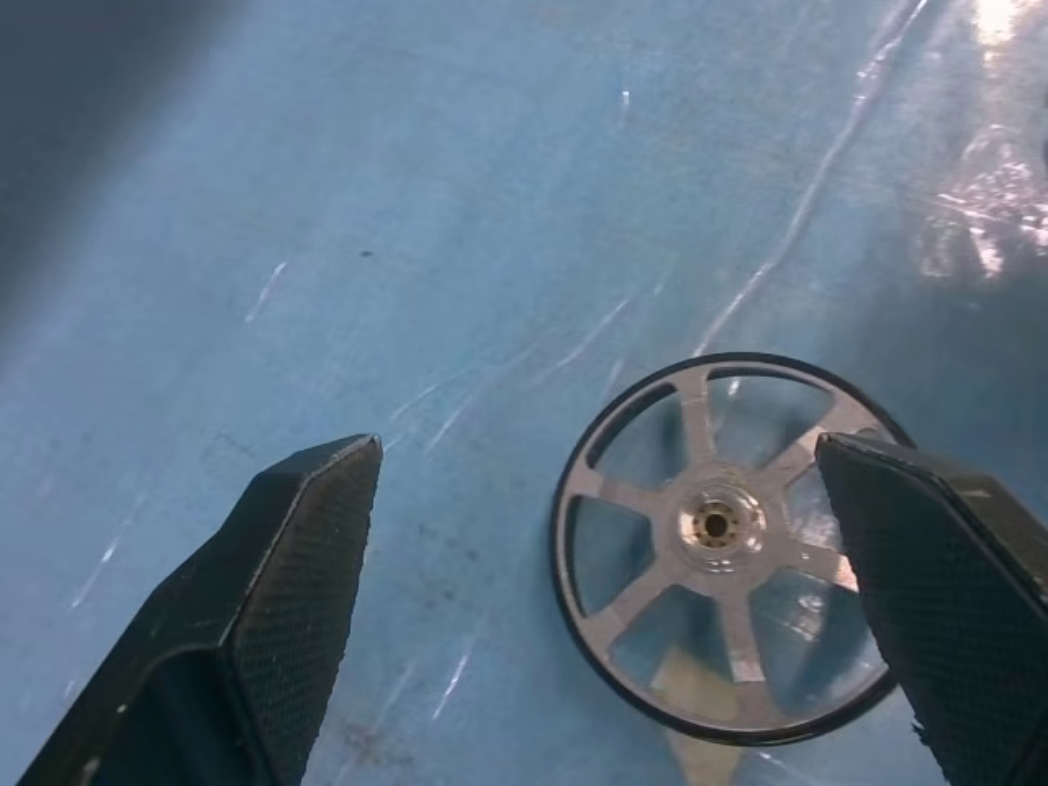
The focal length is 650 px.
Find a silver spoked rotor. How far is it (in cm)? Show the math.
Position in the image: (722, 533)
Edges: (712, 739), (738, 355)
Size in pixels = √((738 - 712)² + (739 - 355)²) = 385 px
True size ≈ 9.5 cm
Distance = focal length · true size / size in pixels = 650 · 9.5 / 385 = 16.0 cm
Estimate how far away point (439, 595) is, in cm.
18.1
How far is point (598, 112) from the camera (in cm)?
21.3
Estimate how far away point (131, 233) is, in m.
0.250
